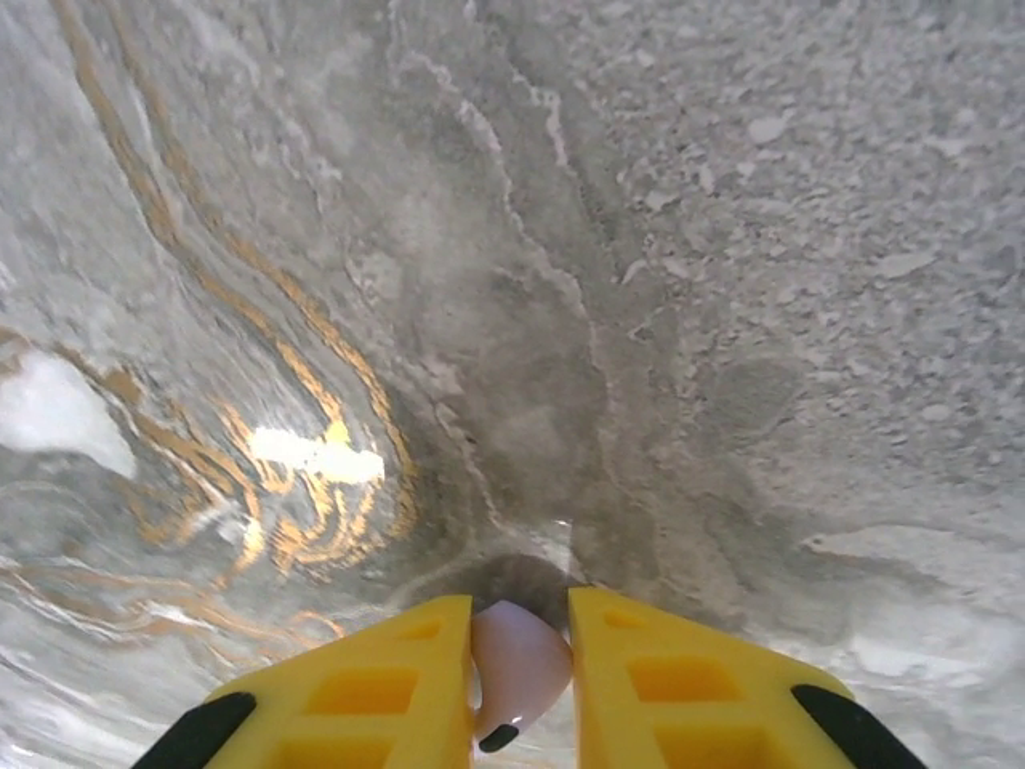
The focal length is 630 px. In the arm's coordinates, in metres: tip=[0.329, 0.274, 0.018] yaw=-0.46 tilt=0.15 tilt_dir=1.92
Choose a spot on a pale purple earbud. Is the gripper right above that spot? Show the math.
Pale purple earbud: pixel (521, 664)
Where the gripper would land: (521, 622)
Gap right in the picture: about 0.001 m
Gap up in the picture: about -0.002 m
Picture right, in the arm's axes = (cos(yaw), sin(yaw)) = (cos(-0.46), sin(-0.46)) = (0.896, -0.444)
Picture up, in the arm's axes = (-sin(yaw), cos(yaw)) = (0.444, 0.896)
Move = gap right * picture right + gap up * picture up = 0.001 * (0.896, -0.444) + (-0.002) * (0.444, 0.896) = (0.000, -0.002) m
Target = tip + move = (0.329, 0.274) + (0.000, -0.002) = (0.329, 0.272) m
Length of the move = sqrt(0.000^2 + (-0.002)^2) = 0.002 m
Lined up (within 0.02 m)? 0.002 < 0.02, so yes
